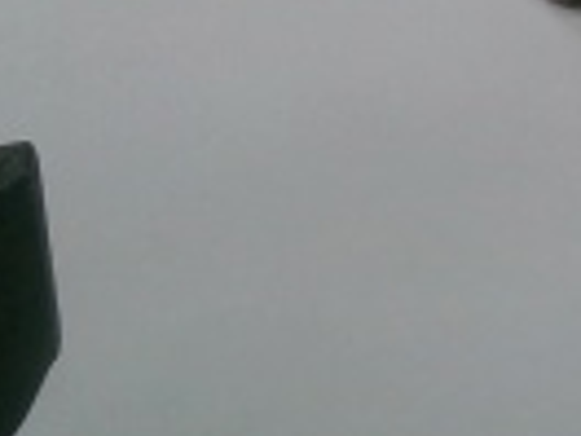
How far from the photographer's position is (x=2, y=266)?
0.280 feet

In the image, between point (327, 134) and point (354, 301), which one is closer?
point (354, 301)

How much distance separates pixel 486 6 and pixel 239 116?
0.129 m

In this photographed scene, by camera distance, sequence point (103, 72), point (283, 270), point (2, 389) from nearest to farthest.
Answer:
point (2, 389) < point (283, 270) < point (103, 72)

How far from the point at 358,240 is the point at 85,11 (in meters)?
0.164

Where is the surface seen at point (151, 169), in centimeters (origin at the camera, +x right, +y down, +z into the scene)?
(-4.0, -1.5, 29.3)

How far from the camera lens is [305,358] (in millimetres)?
234

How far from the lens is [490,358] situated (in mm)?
233

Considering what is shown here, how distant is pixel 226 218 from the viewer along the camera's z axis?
10.81 inches

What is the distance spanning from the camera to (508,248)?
0.868ft

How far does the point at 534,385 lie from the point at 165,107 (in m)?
0.155

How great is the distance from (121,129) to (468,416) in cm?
14.7

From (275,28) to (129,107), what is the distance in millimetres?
74

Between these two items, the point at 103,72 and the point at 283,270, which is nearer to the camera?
the point at 283,270

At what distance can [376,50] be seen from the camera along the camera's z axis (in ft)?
1.151

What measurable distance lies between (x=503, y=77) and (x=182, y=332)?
161 millimetres

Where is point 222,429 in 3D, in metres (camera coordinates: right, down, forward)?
(-0.014, 0.046, 0.219)

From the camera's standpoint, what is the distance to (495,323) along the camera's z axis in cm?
24.3

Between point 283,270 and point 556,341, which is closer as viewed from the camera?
point 556,341

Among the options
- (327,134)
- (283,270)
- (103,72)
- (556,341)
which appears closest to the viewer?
(556,341)

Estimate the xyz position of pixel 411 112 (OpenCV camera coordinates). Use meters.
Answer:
(0.041, -0.036, 0.319)

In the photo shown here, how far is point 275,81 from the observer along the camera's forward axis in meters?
0.333

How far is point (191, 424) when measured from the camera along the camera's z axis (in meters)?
0.219
